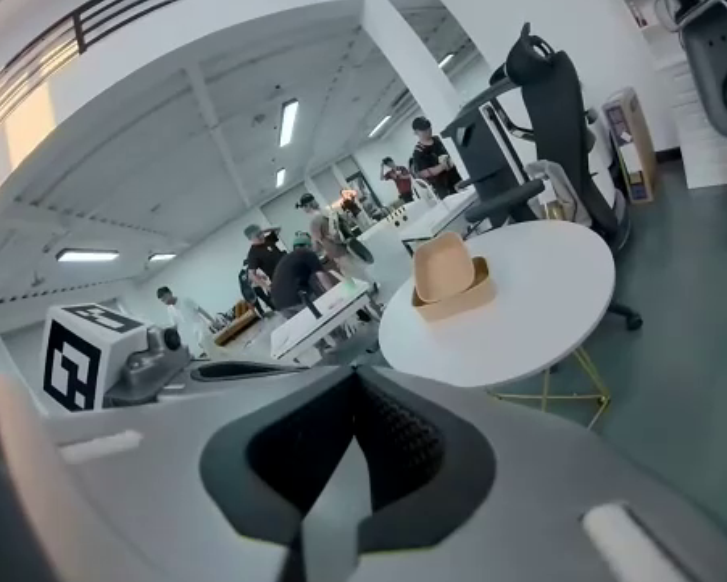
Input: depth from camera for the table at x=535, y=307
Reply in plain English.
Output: The distance from the camera to the table at x=535, y=307 is 35 centimetres.
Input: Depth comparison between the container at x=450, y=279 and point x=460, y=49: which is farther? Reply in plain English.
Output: Between point x=460, y=49 and the container at x=450, y=279, the one that lies farther from the camera is point x=460, y=49.
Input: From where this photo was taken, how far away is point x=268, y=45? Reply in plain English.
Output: Seen from the camera, point x=268, y=45 lies at a depth of 151 centimetres.
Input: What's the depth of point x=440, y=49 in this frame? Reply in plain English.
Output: The distance from the camera to point x=440, y=49 is 306 centimetres.
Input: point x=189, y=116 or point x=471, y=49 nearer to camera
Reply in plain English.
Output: Weighing point x=189, y=116 against point x=471, y=49 for camera distance, the nearer is point x=189, y=116.
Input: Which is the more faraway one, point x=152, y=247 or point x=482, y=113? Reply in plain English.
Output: Looking at point x=152, y=247 and point x=482, y=113, the one further back is point x=152, y=247.
